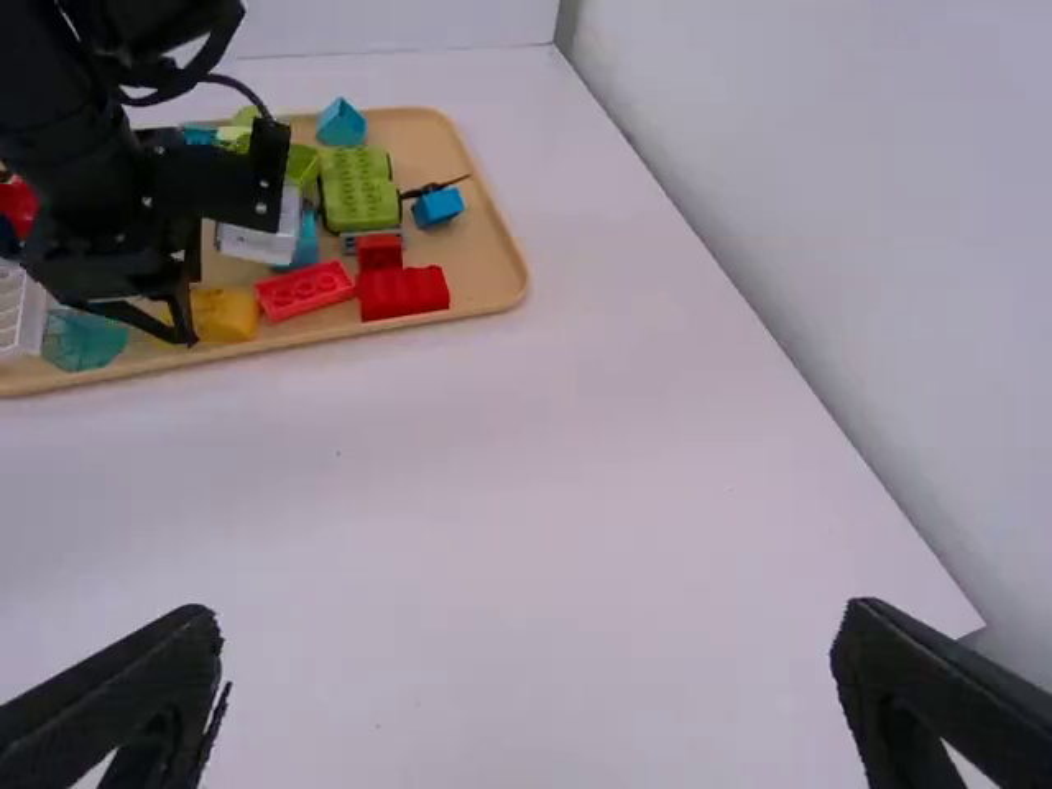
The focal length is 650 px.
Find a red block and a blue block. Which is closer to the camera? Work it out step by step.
Red block: at (319, 286), depth ≈ 46.0 cm
Blue block: at (444, 204), depth ≈ 50.8 cm
Depths: 46.0 < 50.8
Closer: red block
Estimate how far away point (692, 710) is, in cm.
34.2
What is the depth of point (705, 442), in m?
0.45
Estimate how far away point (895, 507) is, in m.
0.44
